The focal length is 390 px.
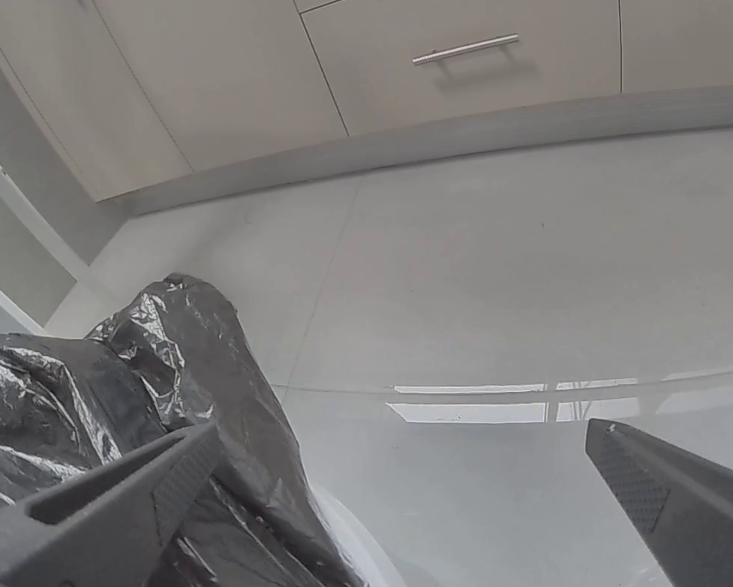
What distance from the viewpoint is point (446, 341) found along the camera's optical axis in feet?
1.483

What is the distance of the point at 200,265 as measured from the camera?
0.750 m

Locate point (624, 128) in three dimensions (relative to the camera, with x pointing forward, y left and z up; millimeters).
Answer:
(550, -451, 276)

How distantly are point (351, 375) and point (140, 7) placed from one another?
2.248 feet

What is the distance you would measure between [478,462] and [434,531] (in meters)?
0.076

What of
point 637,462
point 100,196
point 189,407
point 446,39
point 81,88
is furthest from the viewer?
point 100,196

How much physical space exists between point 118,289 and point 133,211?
34.5cm

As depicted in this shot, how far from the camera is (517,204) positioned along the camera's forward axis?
0.552 meters

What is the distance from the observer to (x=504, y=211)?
0.553 m

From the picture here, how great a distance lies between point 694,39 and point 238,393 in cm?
66.7

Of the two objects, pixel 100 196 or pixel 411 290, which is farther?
pixel 100 196

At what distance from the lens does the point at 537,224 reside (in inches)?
20.19

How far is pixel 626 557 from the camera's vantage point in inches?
9.84

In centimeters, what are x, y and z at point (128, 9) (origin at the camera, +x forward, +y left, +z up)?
(50.7, 43.0, 47.3)

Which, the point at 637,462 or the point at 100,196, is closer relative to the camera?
the point at 637,462

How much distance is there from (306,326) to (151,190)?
71.2 cm

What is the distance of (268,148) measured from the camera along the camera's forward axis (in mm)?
695

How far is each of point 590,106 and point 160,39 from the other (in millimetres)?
754

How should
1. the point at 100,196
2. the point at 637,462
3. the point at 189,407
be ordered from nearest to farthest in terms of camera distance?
the point at 637,462 < the point at 189,407 < the point at 100,196

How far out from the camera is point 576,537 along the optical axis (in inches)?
10.93

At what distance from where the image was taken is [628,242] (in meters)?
0.435

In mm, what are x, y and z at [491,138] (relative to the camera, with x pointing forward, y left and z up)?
(635, -224, 274)

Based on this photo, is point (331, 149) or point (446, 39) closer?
point (446, 39)
